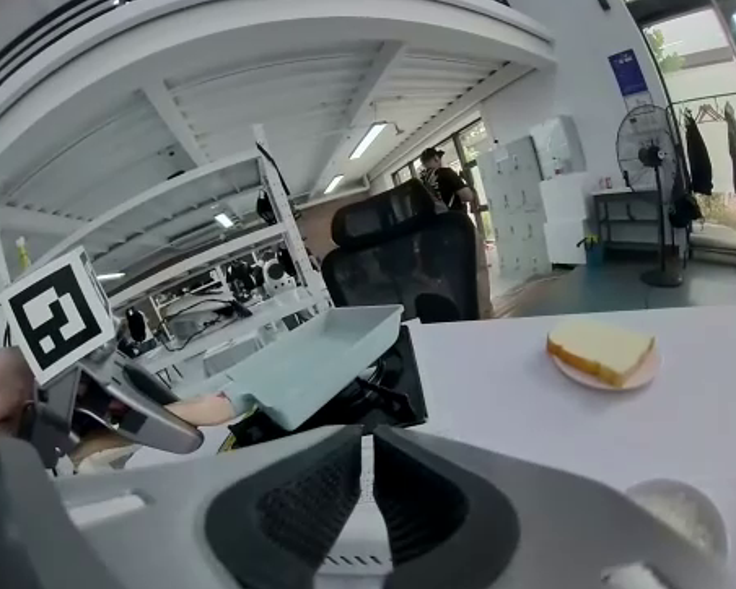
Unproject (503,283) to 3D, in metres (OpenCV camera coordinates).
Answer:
(1.825, -0.155, 3.069)

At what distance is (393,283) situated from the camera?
2.575 feet

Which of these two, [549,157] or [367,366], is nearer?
[367,366]

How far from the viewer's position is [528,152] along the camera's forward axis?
8.066 feet

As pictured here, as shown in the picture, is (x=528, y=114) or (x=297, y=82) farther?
(x=528, y=114)

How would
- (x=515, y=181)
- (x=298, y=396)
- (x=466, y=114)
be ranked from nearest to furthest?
(x=298, y=396) < (x=515, y=181) < (x=466, y=114)

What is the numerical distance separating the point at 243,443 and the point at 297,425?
90 mm

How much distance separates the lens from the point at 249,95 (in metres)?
1.82

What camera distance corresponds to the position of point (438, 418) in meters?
0.18

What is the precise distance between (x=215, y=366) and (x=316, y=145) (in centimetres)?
338.1

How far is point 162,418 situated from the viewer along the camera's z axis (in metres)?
0.14

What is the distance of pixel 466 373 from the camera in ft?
1.13

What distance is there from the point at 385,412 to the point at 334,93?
316.8cm

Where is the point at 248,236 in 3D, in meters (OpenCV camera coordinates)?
(-0.582, -0.286, 1.120)

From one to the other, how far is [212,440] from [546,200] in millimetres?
3440

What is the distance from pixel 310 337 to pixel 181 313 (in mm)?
1253

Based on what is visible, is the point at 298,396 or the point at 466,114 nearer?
the point at 298,396

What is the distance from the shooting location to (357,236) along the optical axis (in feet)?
2.63

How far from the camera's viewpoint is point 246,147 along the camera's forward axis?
2.71 metres

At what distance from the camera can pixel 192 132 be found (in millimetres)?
1926

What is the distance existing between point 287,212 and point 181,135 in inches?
66.71

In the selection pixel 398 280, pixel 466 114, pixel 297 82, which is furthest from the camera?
pixel 466 114

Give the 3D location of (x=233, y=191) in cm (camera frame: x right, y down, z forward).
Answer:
(-92.6, -72.5, 152.1)
